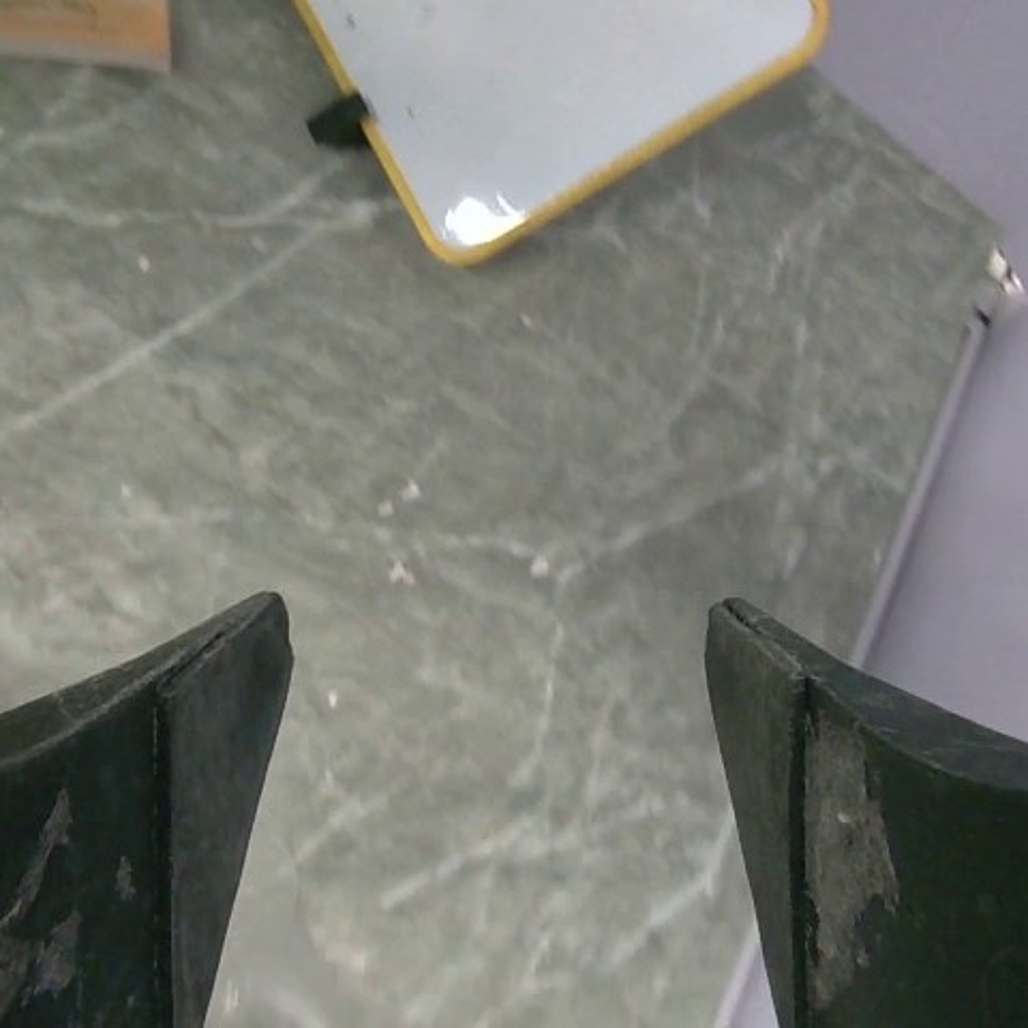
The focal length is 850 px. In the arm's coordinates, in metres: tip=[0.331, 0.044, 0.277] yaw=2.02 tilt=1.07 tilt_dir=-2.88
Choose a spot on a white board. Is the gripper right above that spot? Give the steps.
White board: at (510, 106)
Going straight down, the gripper lands at: (339, 623)
Error right in the picture ≈ 0.063 m
Error up in the picture ≈ 0.245 m
Picture right, in the arm's axes = (cos(yaw), sin(yaw)) = (cos(2.02), sin(2.02)) = (-0.434, 0.901)
Picture up, in the arm's axes = (-sin(yaw), cos(yaw)) = (-0.901, -0.434)
Move = error right · picture right + error up · picture up = 0.063 · (-0.434, 0.901) + 0.245 · (-0.901, -0.434) = (-0.248, -0.050) m
New position = tip + move = (0.331, 0.044) + (-0.248, -0.050) = (0.083, -0.006) m
Distance to move = √((-0.248)² + (-0.050)²) = 0.253 m
Lined up (within 0.02 m)? 0.253 ≥ 0.02, so no
